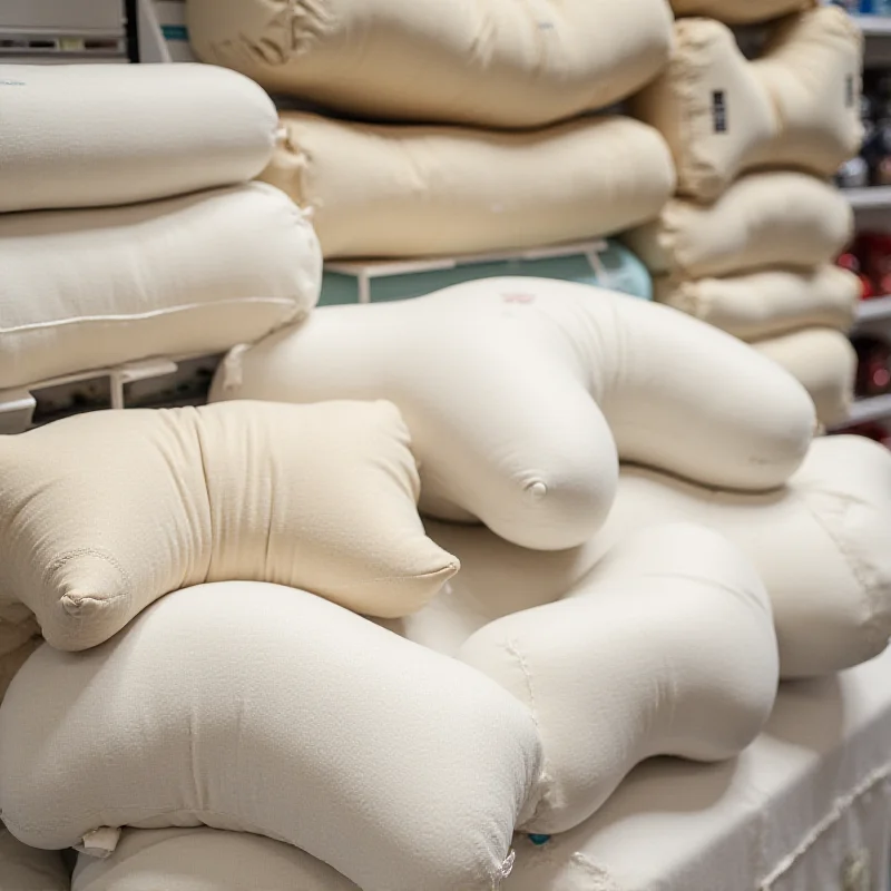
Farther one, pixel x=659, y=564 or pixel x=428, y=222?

Pixel x=428, y=222

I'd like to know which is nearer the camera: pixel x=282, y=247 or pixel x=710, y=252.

Pixel x=282, y=247

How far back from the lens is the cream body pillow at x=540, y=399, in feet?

6.0 feet

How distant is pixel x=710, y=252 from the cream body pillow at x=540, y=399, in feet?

2.6 feet

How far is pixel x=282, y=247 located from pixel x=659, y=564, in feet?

1.8 feet

